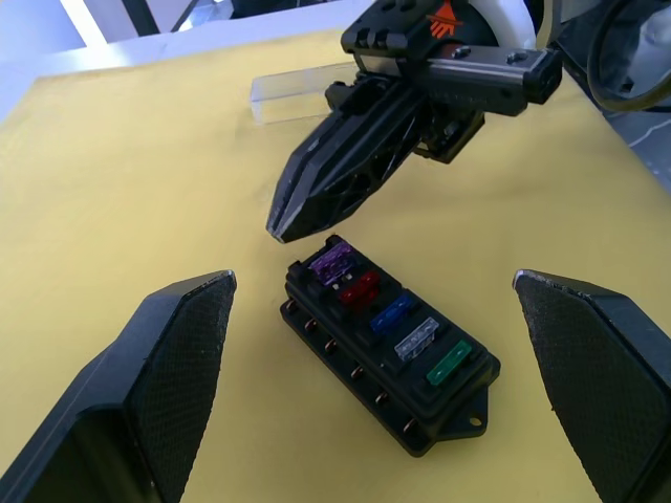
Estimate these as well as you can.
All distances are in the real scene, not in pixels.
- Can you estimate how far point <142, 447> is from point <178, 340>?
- Around 1.7 centimeters
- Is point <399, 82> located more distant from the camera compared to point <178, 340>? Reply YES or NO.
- YES
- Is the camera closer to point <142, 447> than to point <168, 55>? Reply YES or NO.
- YES
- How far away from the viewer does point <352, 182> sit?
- Around 15.3 centimeters
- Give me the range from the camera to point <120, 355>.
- Around 6.3 centimeters
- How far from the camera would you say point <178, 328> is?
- Around 7.0 centimeters
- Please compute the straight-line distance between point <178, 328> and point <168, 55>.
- Around 51.9 centimeters
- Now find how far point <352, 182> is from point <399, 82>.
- Around 4.6 centimeters
